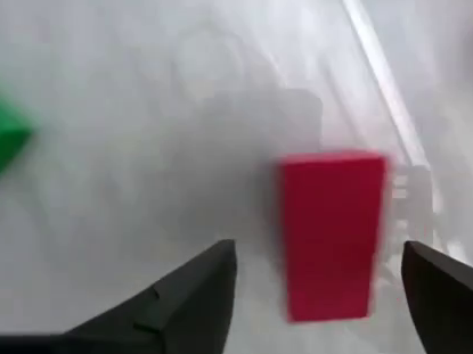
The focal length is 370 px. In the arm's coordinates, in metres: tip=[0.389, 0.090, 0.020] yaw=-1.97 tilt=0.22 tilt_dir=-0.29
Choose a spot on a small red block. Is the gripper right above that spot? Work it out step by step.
Small red block: at (329, 235)
Spot straight below the gripper: (320, 250)
Offset right in the picture ~ 0.003 m
Offset up in the picture ~ 0.004 m
Picture right, in the arm's axes = (cos(yaw), sin(yaw)) = (cos(-1.97), sin(-1.97)) = (-0.389, -0.921)
Picture up, in the arm's axes = (-sin(yaw), cos(yaw)) = (0.921, -0.389)
Move = offset right * picture right + offset up * picture up = 0.003 * (-0.389, -0.921) + 0.004 * (0.921, -0.389) = (0.003, -0.004) m
Goal = tip + move = (0.389, 0.090) + (0.003, -0.004) = (0.392, 0.086) m
Distance to move = sqrt(0.003**2 + (-0.004)**2) = 0.005 m
Lined up (within 0.02 m)? 0.005 < 0.02, so yes
